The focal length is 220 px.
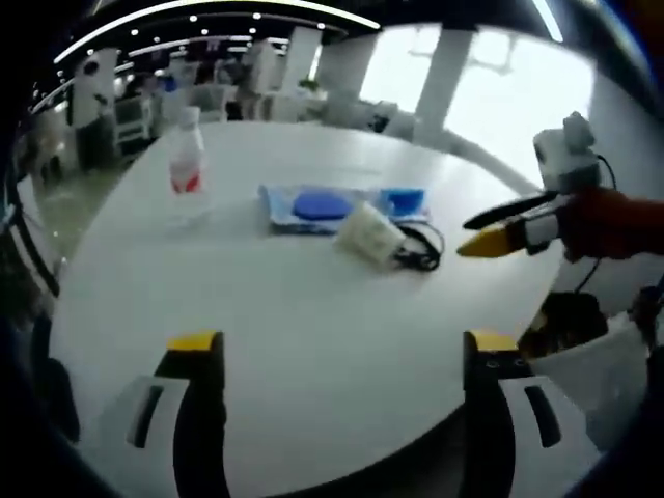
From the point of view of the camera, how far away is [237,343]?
18.0cm

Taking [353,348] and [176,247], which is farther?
[176,247]

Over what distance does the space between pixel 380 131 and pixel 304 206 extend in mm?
2237

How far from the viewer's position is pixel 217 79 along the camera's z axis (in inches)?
67.16

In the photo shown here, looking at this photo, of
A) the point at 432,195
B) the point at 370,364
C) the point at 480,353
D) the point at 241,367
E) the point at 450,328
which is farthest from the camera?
the point at 432,195

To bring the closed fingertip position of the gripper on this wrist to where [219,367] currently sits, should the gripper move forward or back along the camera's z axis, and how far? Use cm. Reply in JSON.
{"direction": "back", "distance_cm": 4.8}

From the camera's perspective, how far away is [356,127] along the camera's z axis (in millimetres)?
2194

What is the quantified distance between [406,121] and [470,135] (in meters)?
0.856

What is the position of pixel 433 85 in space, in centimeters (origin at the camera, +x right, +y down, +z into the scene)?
(127.7, -219.6, 226.9)

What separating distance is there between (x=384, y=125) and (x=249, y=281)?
2.456m

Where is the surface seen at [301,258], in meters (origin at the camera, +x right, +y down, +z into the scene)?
(-0.053, 0.019, 0.291)

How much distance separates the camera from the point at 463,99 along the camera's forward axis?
2.000m

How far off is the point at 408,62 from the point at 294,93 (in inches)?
77.69

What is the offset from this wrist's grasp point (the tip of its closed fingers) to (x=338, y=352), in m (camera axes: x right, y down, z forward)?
(0.000, 0.058, 0.079)

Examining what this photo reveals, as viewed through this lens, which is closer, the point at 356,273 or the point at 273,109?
the point at 356,273

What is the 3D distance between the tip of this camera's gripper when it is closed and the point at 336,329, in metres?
0.107

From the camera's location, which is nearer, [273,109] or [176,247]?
[176,247]

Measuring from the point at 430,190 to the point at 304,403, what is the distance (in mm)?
661

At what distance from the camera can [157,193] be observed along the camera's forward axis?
12.31 inches

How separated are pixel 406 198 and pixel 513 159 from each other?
88.89 inches

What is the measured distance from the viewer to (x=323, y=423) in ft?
0.468

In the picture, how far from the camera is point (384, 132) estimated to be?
2.146 m

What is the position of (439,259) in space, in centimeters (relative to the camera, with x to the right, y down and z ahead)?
(17.0, 2.7, 35.4)

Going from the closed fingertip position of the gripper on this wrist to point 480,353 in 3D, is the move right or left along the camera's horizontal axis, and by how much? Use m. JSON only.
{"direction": "right", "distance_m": 0.062}

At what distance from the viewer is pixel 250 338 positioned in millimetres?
189

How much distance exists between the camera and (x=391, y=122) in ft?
6.817

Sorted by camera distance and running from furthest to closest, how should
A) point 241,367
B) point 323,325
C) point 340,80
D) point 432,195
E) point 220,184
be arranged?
point 340,80, point 432,195, point 220,184, point 323,325, point 241,367
